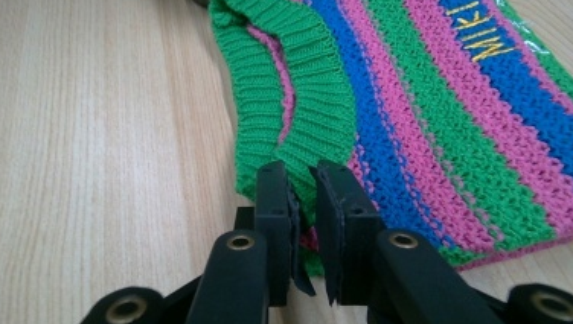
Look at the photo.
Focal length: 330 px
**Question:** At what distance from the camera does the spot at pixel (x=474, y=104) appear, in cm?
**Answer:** 13cm.

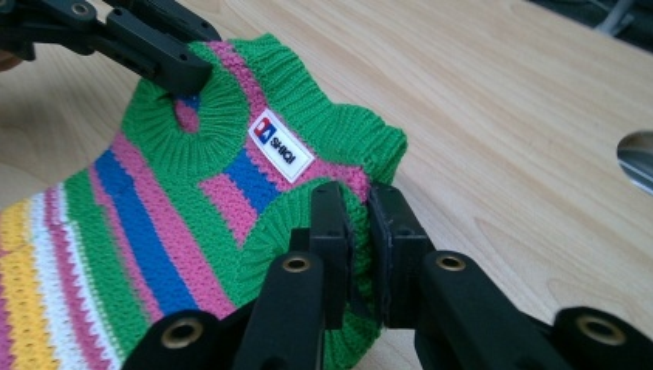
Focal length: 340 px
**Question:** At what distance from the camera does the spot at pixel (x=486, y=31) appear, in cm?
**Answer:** 25cm.

